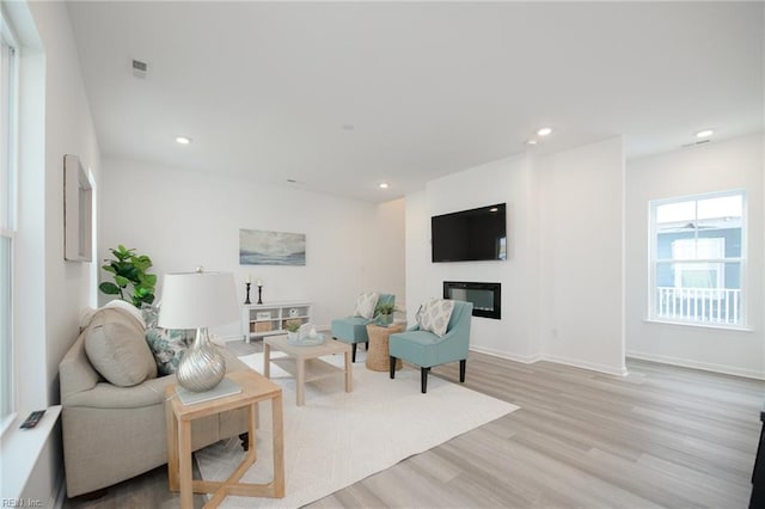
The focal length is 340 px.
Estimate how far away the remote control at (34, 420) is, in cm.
148.8
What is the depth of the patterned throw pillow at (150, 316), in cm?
289.8
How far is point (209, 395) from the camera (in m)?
1.674
